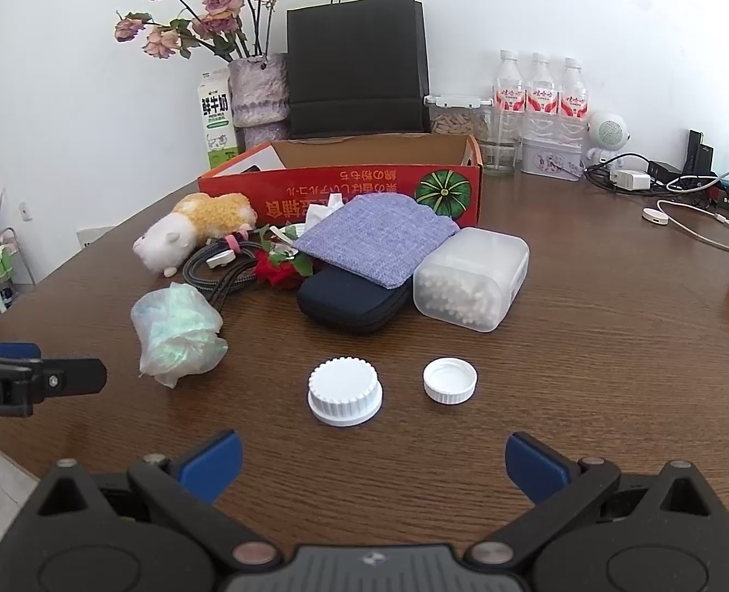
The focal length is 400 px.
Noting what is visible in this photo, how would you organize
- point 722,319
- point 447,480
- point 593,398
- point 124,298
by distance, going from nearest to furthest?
point 447,480, point 593,398, point 722,319, point 124,298

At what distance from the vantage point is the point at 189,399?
0.767ft

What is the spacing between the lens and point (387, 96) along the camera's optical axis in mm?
665

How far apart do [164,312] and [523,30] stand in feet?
2.575

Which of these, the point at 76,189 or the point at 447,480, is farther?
the point at 76,189

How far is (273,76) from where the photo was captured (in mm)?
702

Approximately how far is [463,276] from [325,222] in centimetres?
12.9

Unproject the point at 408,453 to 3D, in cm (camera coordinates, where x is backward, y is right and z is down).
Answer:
(-19.0, 2.2, 7.8)

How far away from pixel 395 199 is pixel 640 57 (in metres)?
0.673

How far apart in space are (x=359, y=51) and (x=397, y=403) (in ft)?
2.147

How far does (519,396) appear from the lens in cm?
21.6

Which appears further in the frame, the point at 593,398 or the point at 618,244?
the point at 618,244

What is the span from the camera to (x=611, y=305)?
287 mm

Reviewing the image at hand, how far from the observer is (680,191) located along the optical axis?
1.845 ft

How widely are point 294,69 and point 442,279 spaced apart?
2.043 ft

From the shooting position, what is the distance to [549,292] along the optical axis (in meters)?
0.308

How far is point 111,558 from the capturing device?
1.70 inches

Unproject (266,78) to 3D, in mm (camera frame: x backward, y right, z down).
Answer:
(-697, -191, -431)

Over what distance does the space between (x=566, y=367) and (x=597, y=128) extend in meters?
0.616

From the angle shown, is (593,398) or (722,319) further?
(722,319)

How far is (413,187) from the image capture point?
0.412 m

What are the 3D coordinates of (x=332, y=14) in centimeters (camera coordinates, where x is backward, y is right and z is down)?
(-61.4, -6.3, -52.3)

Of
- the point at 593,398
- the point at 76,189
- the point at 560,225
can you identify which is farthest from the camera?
the point at 76,189
